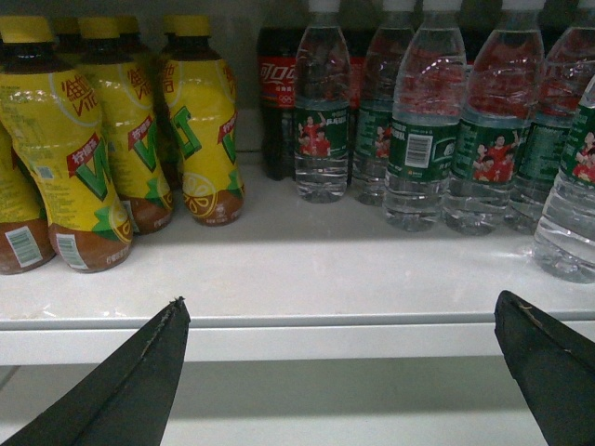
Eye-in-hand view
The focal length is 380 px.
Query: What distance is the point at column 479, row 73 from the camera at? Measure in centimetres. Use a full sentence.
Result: Seen from the camera, the point at column 479, row 73 lies at a depth of 32.8 cm.
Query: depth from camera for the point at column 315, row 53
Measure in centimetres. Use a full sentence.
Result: The camera is separated from the point at column 315, row 53 by 38.5 cm.
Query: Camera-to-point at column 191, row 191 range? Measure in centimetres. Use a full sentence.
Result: From the look of it, the point at column 191, row 191 is 39.0 cm from the camera.
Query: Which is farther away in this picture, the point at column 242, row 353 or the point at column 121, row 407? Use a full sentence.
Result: As for the point at column 242, row 353 and the point at column 121, row 407, the farther away is the point at column 242, row 353.
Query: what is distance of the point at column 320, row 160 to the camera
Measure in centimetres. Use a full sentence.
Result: The point at column 320, row 160 sits 43.4 cm from the camera.
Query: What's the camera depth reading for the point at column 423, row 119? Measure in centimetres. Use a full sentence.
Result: The camera's distance to the point at column 423, row 119 comes out to 34.3 cm.
